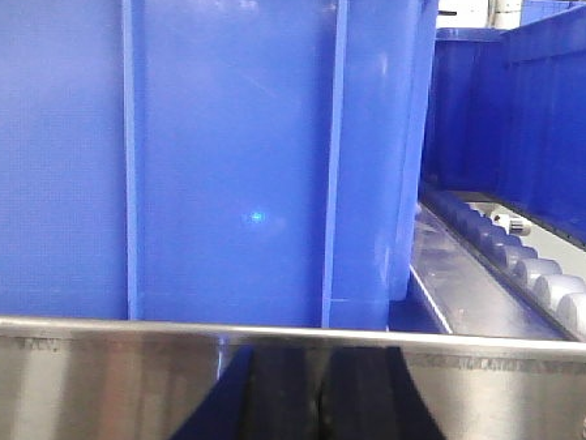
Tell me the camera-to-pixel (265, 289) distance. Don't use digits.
nine inches

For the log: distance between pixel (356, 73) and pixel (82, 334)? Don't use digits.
four inches

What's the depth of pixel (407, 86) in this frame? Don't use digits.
eight inches

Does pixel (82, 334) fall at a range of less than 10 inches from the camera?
yes

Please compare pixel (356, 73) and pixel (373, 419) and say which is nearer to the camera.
pixel (373, 419)

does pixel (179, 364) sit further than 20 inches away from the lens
no

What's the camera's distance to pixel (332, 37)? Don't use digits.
eight inches

